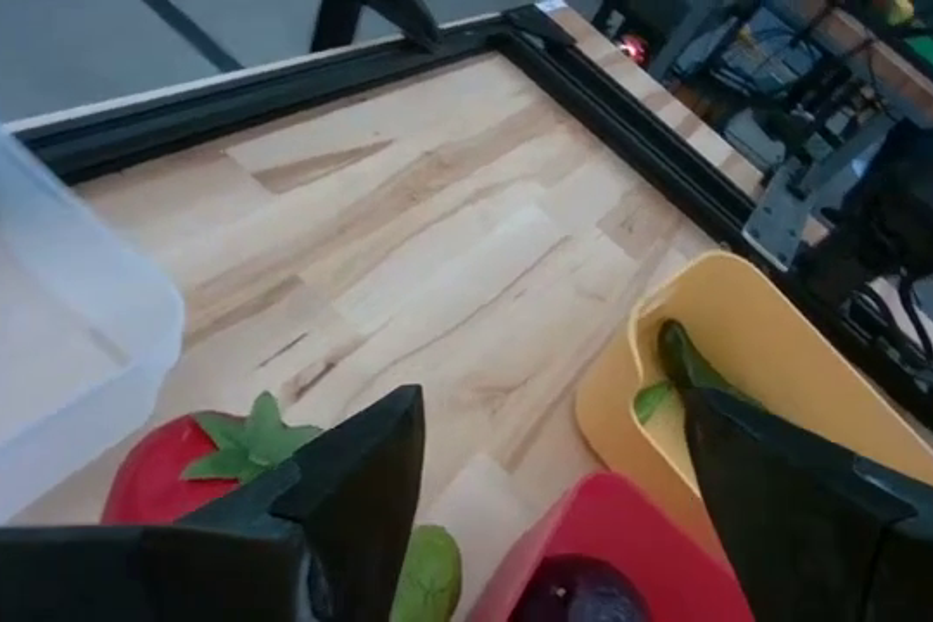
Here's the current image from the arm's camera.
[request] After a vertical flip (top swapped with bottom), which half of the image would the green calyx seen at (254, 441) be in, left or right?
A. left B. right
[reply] A
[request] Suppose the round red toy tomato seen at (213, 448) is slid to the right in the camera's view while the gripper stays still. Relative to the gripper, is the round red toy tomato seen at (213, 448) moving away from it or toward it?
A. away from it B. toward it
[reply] B
